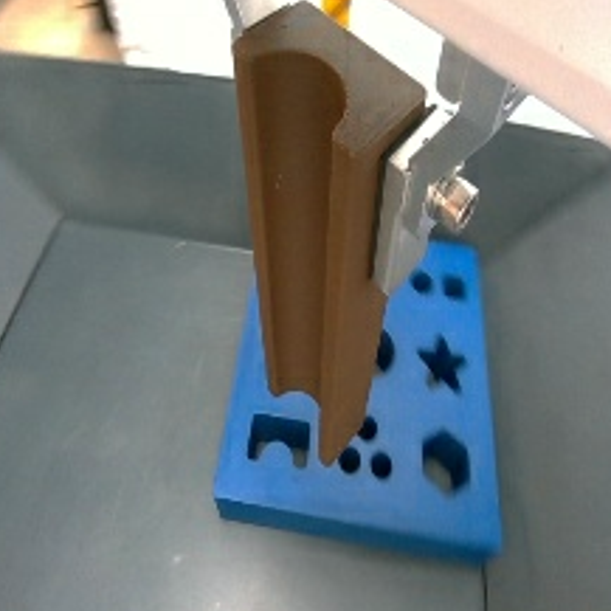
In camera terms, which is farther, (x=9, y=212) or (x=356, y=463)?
(x=9, y=212)

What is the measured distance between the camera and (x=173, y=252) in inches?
20.60

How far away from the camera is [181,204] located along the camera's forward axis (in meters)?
0.508

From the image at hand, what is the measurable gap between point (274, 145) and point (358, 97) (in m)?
0.039

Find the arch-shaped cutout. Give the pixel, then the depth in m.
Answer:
(280, 426), 0.391 m

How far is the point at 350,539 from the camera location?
1.242 feet

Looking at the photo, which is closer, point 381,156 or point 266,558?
point 381,156

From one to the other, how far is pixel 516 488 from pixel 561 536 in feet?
0.148

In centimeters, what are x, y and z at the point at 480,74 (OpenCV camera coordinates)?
(3.7, -3.7, 9.1)

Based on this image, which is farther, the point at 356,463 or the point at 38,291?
the point at 38,291

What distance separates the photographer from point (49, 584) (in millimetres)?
369

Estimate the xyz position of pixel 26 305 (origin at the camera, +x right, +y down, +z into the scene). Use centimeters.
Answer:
(-30.8, 0.0, 48.7)

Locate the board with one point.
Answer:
[353, 449]

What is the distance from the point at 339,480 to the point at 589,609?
18.8 centimetres

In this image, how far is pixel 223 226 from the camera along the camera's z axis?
0.518m

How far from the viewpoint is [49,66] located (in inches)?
17.30

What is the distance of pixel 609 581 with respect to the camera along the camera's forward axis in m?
0.304

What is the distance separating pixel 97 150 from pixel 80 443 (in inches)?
9.33

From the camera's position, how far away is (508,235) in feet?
1.549
